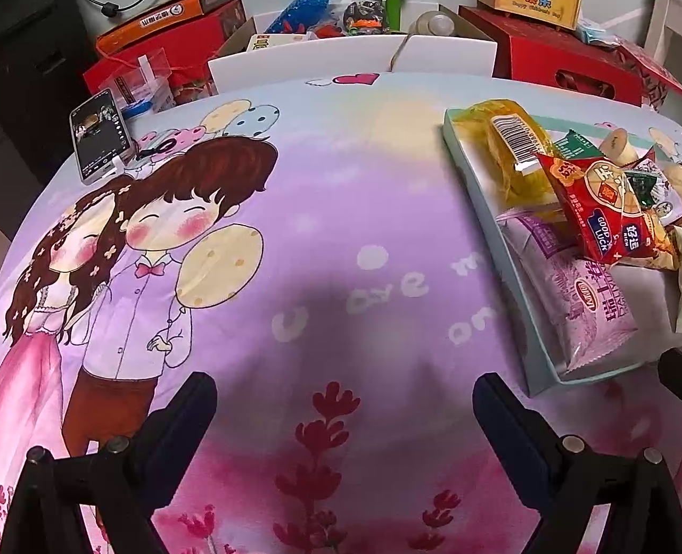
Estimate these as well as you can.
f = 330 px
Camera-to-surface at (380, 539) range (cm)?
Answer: 11.7
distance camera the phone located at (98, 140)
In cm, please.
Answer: 30.5
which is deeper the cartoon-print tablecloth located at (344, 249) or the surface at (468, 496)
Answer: cartoon-print tablecloth located at (344, 249)
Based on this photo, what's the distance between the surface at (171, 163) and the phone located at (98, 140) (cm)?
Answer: 15.1
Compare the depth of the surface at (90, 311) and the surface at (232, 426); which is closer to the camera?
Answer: surface at (232, 426)
